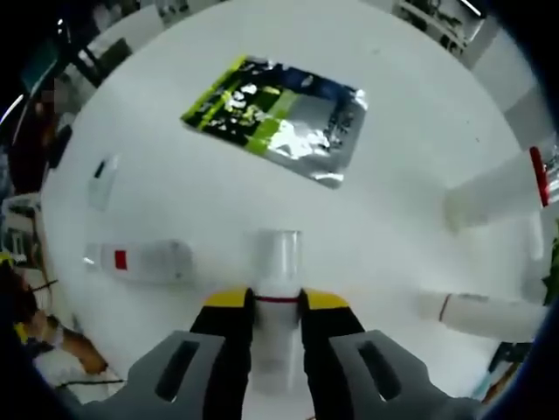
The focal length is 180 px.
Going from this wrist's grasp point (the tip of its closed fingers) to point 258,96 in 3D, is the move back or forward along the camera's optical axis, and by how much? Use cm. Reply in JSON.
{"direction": "forward", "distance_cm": 2.8}

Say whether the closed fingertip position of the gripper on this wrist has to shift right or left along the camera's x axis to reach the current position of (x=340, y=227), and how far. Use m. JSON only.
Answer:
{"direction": "right", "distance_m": 0.035}

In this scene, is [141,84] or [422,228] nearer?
[422,228]

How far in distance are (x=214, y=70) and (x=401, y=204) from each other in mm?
249

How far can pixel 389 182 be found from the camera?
0.140 m

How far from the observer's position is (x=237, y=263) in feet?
0.423

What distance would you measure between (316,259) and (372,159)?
0.322 ft

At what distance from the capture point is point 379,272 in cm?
12.6

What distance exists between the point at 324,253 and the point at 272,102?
13.9 cm

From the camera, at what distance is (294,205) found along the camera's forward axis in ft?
0.449

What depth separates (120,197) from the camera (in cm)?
14.0

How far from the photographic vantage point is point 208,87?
163 mm

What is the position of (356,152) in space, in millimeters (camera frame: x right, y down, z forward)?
(68, -48, 145)

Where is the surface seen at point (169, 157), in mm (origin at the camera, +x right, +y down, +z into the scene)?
(-100, -47, 146)

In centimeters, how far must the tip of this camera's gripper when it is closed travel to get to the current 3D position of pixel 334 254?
3.8

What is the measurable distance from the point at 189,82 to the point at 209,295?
0.747 ft

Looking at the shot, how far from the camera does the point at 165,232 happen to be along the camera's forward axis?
0.438 ft

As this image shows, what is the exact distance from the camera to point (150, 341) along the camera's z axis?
0.368 feet

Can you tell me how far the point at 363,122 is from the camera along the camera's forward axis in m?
0.151

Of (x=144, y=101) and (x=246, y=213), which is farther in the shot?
(x=144, y=101)

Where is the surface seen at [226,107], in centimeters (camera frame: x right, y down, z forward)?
(-4.9, -9.7, 15.4)

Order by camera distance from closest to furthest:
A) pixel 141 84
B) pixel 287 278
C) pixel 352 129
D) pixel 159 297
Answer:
1. pixel 287 278
2. pixel 159 297
3. pixel 352 129
4. pixel 141 84

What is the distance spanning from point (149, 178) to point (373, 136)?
214 millimetres

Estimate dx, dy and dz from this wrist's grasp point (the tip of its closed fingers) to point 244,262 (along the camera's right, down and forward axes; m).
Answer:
(-0.036, -0.016, 0.001)

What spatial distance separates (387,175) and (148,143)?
0.234 metres

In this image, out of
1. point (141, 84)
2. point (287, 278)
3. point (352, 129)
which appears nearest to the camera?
point (287, 278)

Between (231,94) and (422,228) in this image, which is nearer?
(422,228)
